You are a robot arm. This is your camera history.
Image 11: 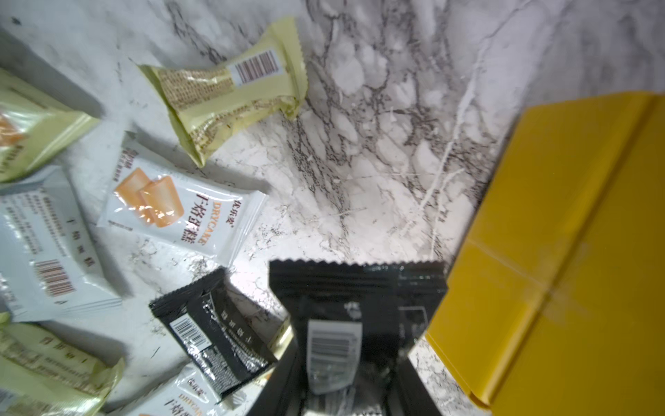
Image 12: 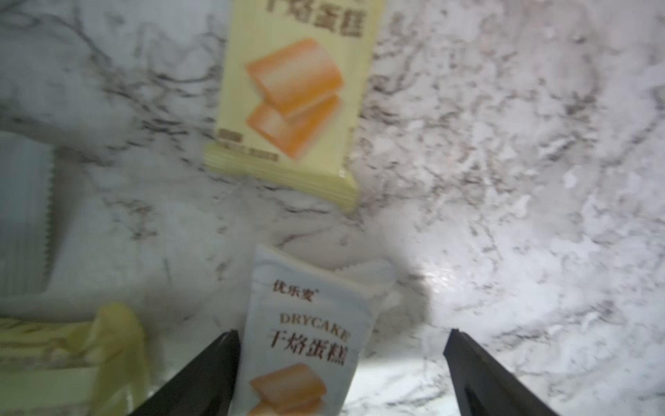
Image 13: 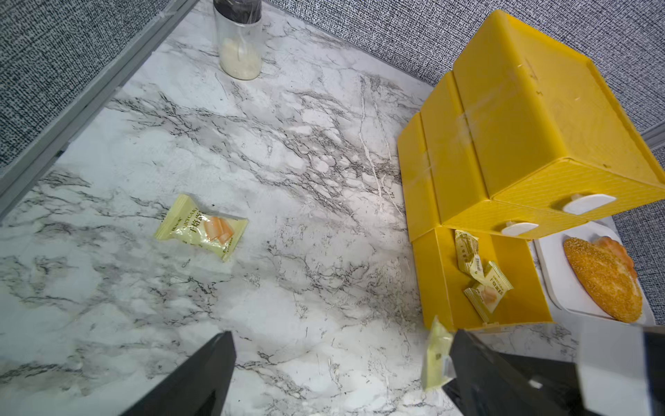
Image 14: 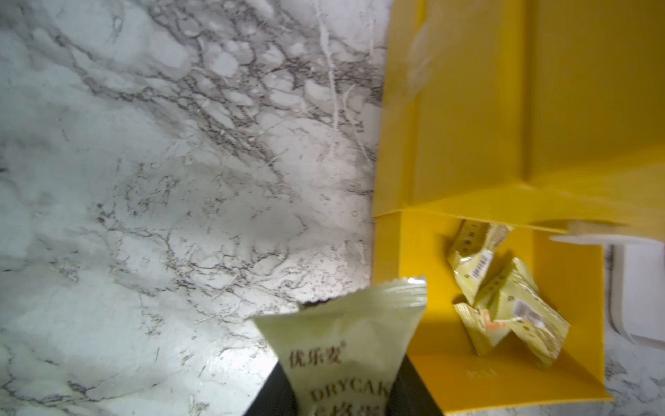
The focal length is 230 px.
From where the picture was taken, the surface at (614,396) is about 27 centimetres away.
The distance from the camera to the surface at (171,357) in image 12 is 10 centimetres.
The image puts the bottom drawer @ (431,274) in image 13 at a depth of 32 centimetres.
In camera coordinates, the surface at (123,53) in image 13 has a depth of 38 centimetres.
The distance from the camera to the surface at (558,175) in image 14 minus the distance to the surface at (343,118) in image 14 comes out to -16 centimetres.
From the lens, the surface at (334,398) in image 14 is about 6 centimetres away.
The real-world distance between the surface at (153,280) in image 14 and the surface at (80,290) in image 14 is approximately 5 centimetres.
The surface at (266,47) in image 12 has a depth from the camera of 7 centimetres.
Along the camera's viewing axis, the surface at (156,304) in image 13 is 24 centimetres out.
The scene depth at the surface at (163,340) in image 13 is 23 centimetres.
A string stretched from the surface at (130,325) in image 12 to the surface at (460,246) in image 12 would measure 13 centimetres.
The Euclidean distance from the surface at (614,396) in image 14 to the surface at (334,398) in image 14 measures 41 centimetres.
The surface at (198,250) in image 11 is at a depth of 14 centimetres.
